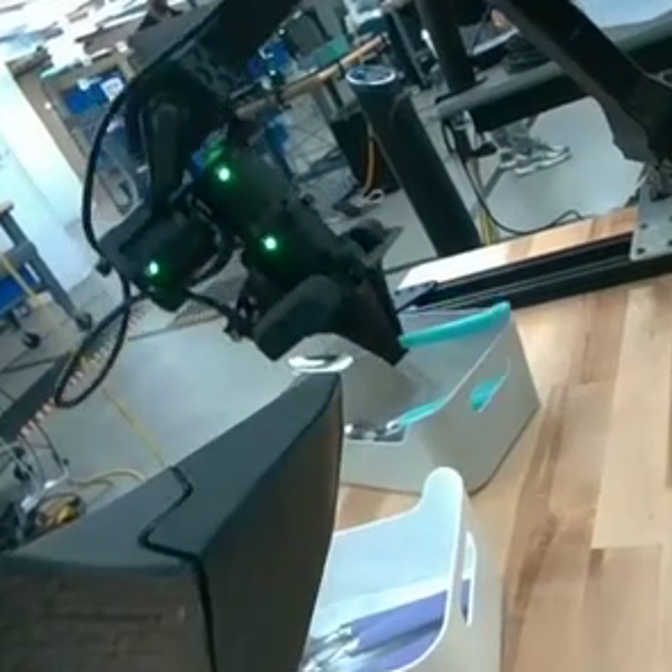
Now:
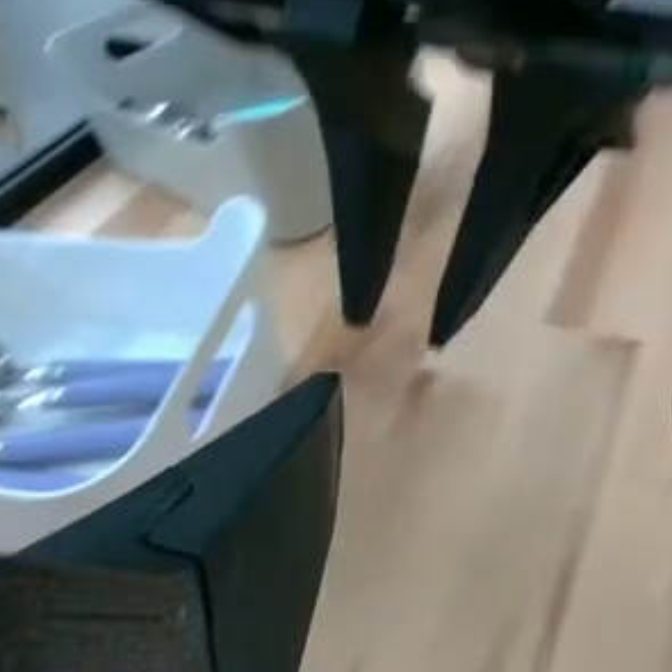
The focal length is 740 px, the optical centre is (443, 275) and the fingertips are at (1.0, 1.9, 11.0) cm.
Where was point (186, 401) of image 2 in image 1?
[459, 612]
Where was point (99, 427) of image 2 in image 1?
[393, 656]
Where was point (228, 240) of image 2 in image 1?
[443, 498]
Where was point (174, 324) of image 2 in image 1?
[419, 571]
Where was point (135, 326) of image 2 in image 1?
[390, 583]
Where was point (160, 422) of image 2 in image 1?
[447, 630]
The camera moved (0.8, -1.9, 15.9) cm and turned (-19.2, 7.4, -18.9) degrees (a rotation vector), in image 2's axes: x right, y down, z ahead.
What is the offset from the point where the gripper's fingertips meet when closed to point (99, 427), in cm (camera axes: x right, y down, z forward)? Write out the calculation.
Same point in image 1: (393, 656)
Lens distortion: small
With the camera's turn undone = (393, 656) rotated by (19.2, -7.4, 18.9) degrees = (232, 341)
Parallax in x = 232 - 99 = 133 px
Pixels from centre = 232 - 443 = -211 px
Depth = (focal length * move right - pixels from centre * move ahead) / parallax = (740 * 0.8 - (-211) * 15.9) / 133 = (592 - (-3354.9)) / 133 = 3946.9 / 133 = 29.7 cm
Right of the camera = (x - centre x) * depth / focal length = (99 - 443) * 29.7 / 740 = -13.8 cm
Down from the camera = (y - centre y) * depth / focal length = (427 - 275) * 29.7 / 740 = 6.1 cm
Offset = (right, down, depth) - fingertips = (-13.8, 6.1, 29.7) - (1.0, 1.9, 11.0) = (-14.8, 4.2, 18.7) cm
Would closing now pinch that exact spot? no
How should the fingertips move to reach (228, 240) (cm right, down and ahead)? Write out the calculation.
Same point in image 1: (443, 498)
Lens distortion: small
With the camera's turn undone = (443, 498) rotated by (19.2, -7.4, 18.9) degrees = (319, 222)
Parallax in x = 319 - 228 = 91 px
Pixels from centre = 319 - 443 = -124 px
Depth = (focal length * move right - pixels from centre * move ahead) / parallax = (740 * 0.8 - (-124) * 15.9) / 91 = (592 - (-1971.6)) / 91 = 2563.6 / 91 = 28.2 cm
Right of the camera = (x - centre x) * depth / focal length = (228 - 443) * 28.2 / 740 = -8.2 cm
Down from the camera = (y - centre y) * depth / focal length = (240 - 275) * 28.2 / 740 = -1.3 cm
Offset = (right, down, depth) - fingertips = (-8.2, -1.3, 28.2) - (1.0, 1.9, 11.0) = (-9.2, -3.2, 17.2) cm
Would closing now pinch that exact spot? no
